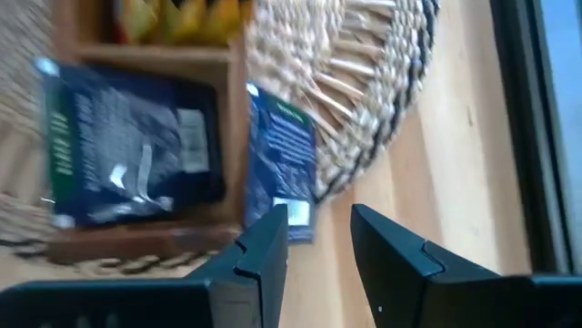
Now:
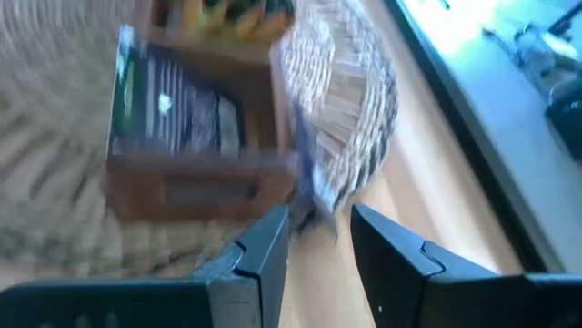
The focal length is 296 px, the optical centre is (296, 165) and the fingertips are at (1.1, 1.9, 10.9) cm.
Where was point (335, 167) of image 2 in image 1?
[328, 152]
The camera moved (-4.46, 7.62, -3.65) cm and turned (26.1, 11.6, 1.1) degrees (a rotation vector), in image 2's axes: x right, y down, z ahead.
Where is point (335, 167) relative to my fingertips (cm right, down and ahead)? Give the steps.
Same point in image 1: (328, 152)
Lens distortion: small
Without the rotation = (328, 152) rotated by (-26.1, -11.6, -1.1) degrees = (268, 295)
Shift in y = 295 - 167 = 128 px
Pixels from centre = 295 - 165 = 130 px
Depth = (focal length * move down - pixels from centre * move ahead) / shift = (296 * 7.62 - 130 * (-3.65)) / 128 = (2255.52 - (-474.5)) / 128 = 2730.02 / 128 = 21.3 cm
Right of the camera = (x - centre x) * depth / focal length = (335 - 296) * 21.3 / 296 = 2.8 cm
Down from the camera = (y - centre y) * depth / focal length = (167 - 165) * 21.3 / 296 = 0.1 cm
From the fingertips = (right, down, depth) - fingertips = (2.8, 0.1, 21.3) - (1.1, 1.9, 10.9) = (1.7, -1.8, 10.4) cm
Between the fingers? no
